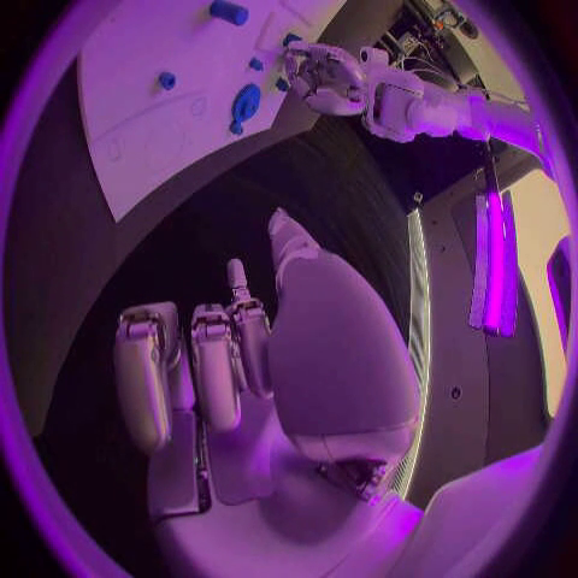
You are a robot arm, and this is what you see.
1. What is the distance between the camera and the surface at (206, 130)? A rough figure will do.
20 cm
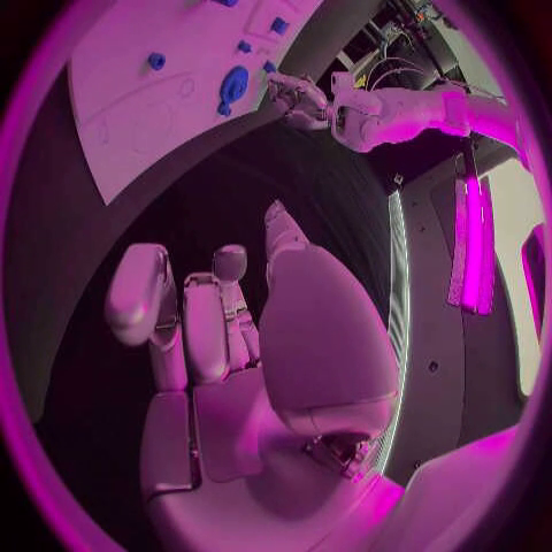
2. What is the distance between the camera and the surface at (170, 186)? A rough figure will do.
28 cm
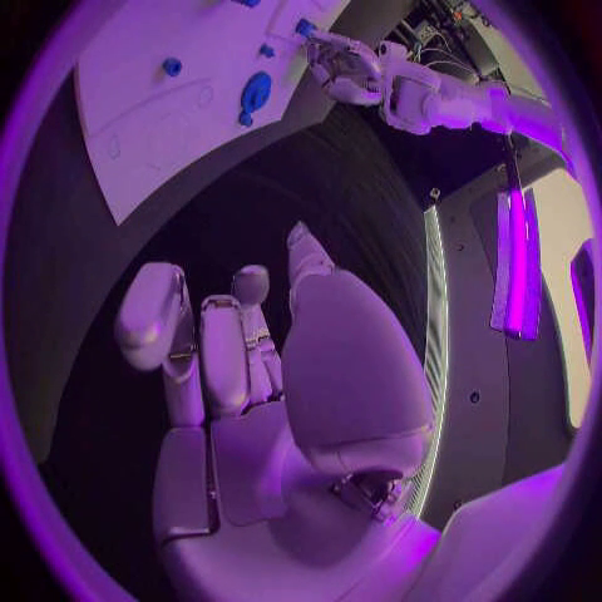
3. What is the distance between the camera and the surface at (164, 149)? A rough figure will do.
14 cm
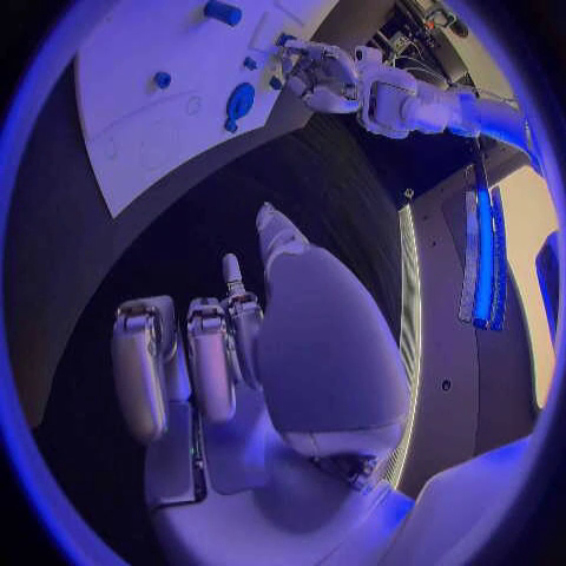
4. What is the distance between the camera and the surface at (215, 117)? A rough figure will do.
20 cm
